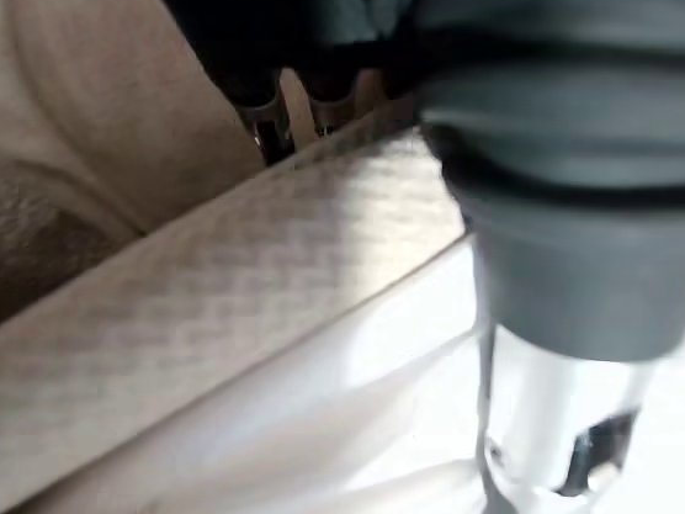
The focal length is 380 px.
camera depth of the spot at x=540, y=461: 11.3 cm
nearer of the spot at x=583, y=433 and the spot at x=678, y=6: The spot at x=678, y=6
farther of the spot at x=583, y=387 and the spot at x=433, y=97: The spot at x=583, y=387
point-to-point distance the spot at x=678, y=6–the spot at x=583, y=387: 7.4 cm
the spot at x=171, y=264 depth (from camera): 8.6 cm
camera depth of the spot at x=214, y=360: 8.5 cm
